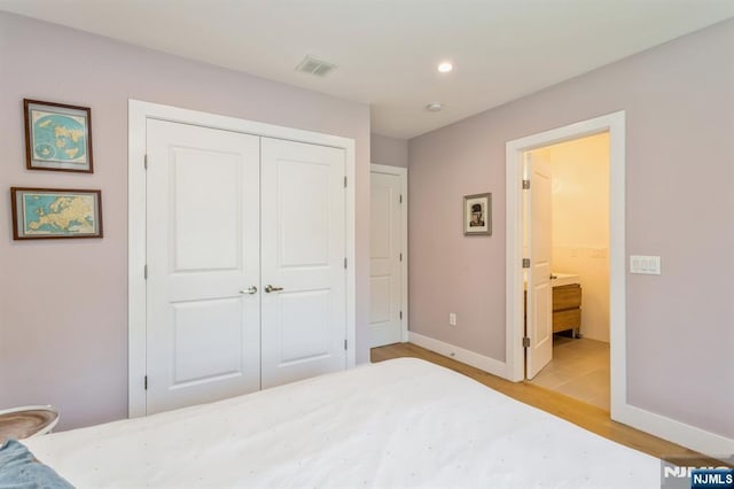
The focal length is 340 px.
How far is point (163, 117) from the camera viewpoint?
7.36ft

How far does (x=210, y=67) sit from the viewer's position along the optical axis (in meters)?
2.42

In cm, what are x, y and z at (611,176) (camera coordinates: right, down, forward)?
(172, -48, 239)

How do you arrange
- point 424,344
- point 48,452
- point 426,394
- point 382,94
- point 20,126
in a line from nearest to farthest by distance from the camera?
point 48,452 → point 426,394 → point 20,126 → point 382,94 → point 424,344

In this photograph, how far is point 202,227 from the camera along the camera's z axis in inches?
93.7

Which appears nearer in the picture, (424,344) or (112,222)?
(112,222)

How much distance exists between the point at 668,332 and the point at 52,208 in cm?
378

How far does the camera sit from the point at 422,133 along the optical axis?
3986mm

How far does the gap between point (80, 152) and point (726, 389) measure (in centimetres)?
397

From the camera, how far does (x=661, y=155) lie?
85.1 inches

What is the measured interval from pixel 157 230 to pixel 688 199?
3.34 metres

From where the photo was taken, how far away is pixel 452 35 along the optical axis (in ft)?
6.77

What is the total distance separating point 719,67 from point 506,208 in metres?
1.54

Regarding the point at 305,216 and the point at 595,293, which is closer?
the point at 305,216

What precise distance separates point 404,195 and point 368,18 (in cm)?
245

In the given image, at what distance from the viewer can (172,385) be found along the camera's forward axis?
2.28 meters

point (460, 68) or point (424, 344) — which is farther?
point (424, 344)

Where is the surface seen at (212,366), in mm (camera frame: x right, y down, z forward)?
(-1098, 869, 2416)

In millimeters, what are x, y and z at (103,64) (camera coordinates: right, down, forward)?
(-1617, -1103, 2086)

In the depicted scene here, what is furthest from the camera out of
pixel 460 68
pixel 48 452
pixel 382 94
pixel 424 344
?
pixel 424 344

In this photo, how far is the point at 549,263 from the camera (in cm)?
346

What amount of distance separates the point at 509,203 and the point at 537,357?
57.7 inches

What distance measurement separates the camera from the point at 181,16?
190cm
